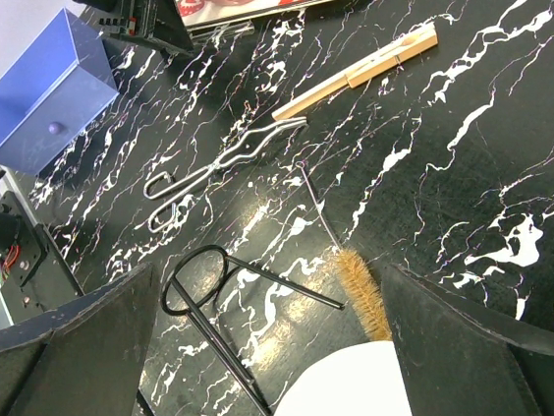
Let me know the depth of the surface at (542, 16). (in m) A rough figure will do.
Roughly 0.33 m.
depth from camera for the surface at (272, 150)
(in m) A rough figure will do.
0.43 m from the camera.
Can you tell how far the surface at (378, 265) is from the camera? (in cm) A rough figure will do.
I'd estimate 33 cm.
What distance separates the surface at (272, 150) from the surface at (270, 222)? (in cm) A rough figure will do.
Best guess: 8 cm.
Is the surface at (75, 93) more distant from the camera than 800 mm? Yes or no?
No
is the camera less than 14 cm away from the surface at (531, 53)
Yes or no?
No
